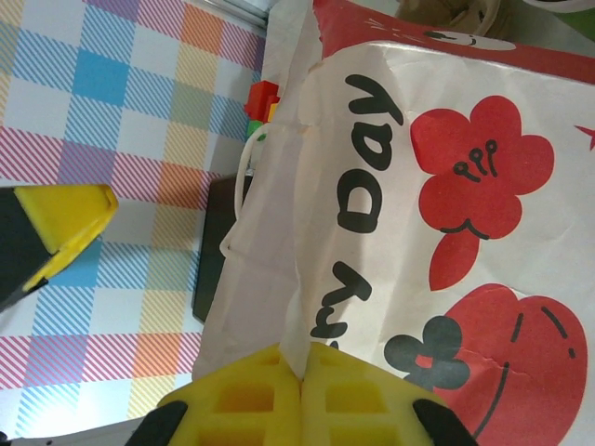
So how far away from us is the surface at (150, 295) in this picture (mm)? 728mm
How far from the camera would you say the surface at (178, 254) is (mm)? 761mm
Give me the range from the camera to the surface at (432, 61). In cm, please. 11.2cm
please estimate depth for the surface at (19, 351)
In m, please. 0.608m
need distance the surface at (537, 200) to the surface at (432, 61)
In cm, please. 5.7cm
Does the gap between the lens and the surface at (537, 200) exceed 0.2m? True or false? false
